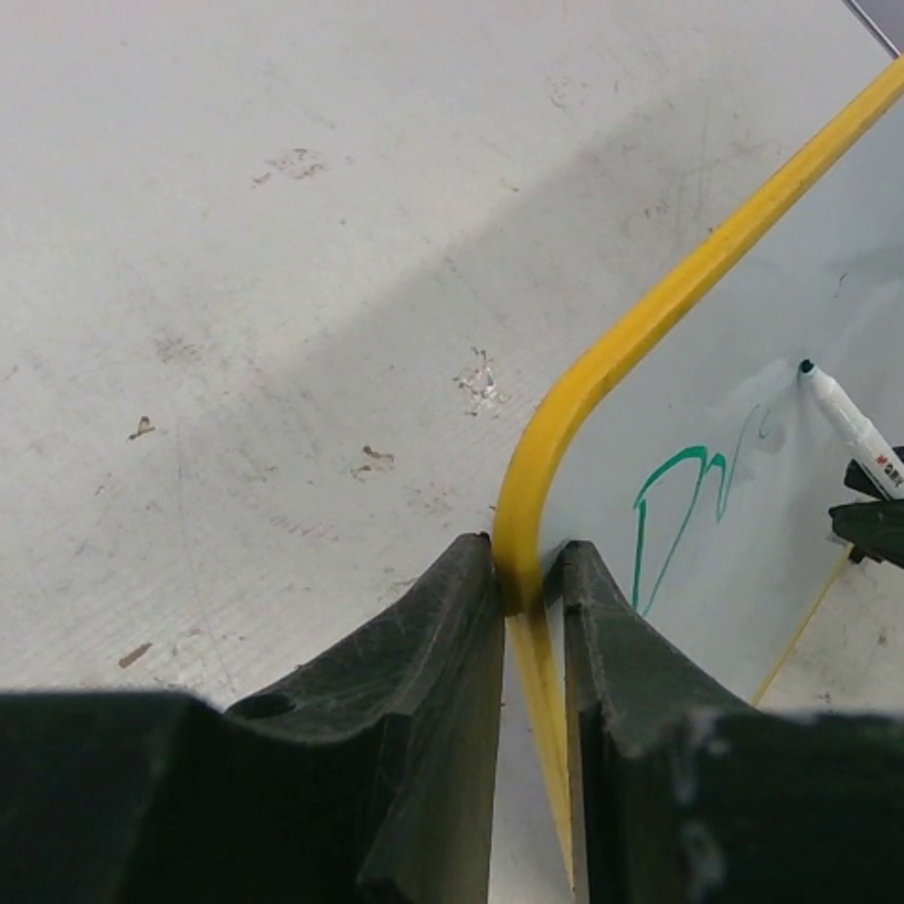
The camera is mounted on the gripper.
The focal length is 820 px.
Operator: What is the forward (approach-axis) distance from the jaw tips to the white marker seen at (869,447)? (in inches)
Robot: 3.3 in.
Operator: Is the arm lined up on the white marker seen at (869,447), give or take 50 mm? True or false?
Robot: False.
